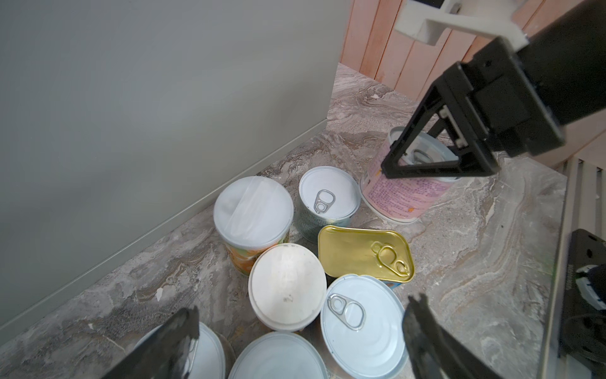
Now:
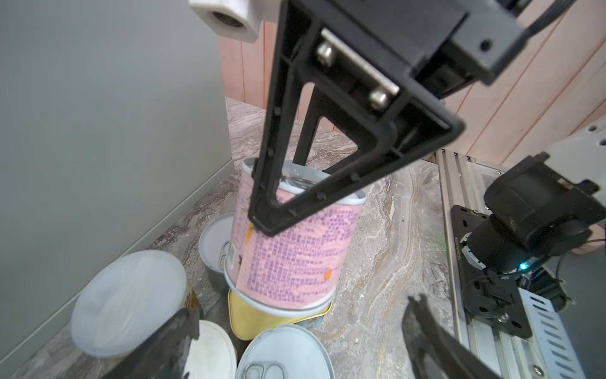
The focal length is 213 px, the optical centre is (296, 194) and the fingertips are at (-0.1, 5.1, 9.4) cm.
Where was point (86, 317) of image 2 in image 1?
[223, 213]
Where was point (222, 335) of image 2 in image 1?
[316, 260]
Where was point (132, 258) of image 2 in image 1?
[254, 179]
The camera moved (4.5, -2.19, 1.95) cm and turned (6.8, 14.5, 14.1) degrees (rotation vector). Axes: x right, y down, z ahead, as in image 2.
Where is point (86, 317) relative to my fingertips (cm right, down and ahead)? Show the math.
In image 1: (223, 213)
Lens distortion: small
Without the rotation = (223, 213) rotated by (-6.8, -14.5, -14.1) degrees = (165, 270)
Parallax in x = 165 − 86 = 79 px
Pixels from centre = 165 − 296 = -131 px
Depth = (focal length × move right − pixels from centre × move ahead) ÷ parallax = (213 × 4.5 − (-131) × 1.95) ÷ 79 = (958.5 − (-255.45)) ÷ 79 = 1213.95 ÷ 79 = 15.4 cm
Right of the camera ≈ -15.3 cm
Down from the camera ≈ 8.3 cm
Offset = (right, down, depth) − fingertips = (-15.3, 8.3, 15.4) − (-0.1, 5.1, 9.4) = (-15.2, 3.2, 6.0) cm
Would closing now pinch that exact spot? no
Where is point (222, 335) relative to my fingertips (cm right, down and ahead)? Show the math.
In image 1: (316, 260)
Lens distortion: small
Without the rotation = (316, 260) rotated by (-6.8, -14.5, -14.1) degrees = (281, 288)
Parallax in x = 281 − 222 = 59 px
Pixels from centre = 281 − 296 = -15 px
Depth = (focal length × move right − pixels from centre × move ahead) ÷ parallax = (213 × 4.5 − (-15) × 1.95) ÷ 59 = (958.5 − (-29.25)) ÷ 59 = 987.75 ÷ 59 = 16.7 cm
Right of the camera ≈ -5.8 cm
Down from the camera ≈ 10.3 cm
Offset = (right, down, depth) − fingertips = (-5.8, 10.3, 16.7) − (-0.1, 5.1, 9.4) = (-5.7, 5.2, 7.3) cm
Would closing now pinch that exact spot? no
